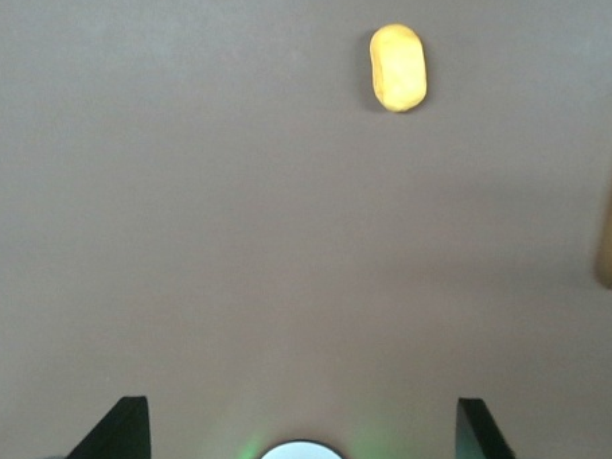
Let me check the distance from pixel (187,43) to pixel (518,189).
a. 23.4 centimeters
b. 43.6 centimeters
b. 43.6 centimeters
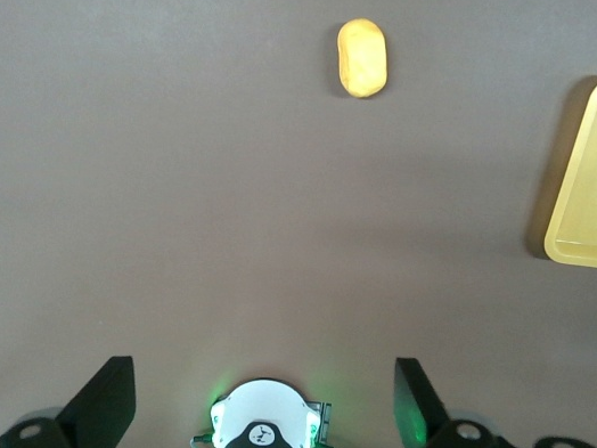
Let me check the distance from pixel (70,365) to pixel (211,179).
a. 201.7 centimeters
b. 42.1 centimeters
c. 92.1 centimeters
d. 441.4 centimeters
b. 42.1 centimeters
